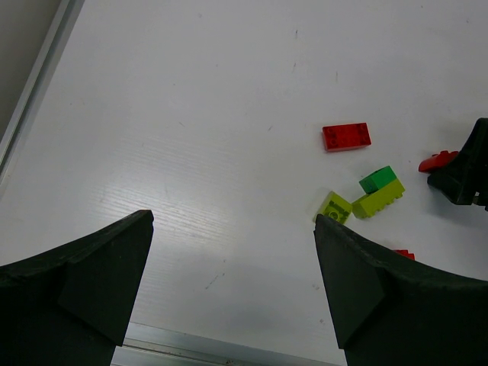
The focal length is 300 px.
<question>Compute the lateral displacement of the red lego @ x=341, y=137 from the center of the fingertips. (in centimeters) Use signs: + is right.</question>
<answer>+13.2</answer>
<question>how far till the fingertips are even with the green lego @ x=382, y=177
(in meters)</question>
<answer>0.168</answer>
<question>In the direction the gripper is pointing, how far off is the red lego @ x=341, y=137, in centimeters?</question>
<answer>21.9</answer>
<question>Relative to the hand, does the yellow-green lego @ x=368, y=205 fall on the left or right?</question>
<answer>right</answer>
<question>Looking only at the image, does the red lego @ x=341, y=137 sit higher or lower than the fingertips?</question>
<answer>higher</answer>
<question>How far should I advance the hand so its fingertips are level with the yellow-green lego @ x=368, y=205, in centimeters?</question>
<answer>13.4</answer>
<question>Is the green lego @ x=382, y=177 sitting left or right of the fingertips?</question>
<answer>right</answer>
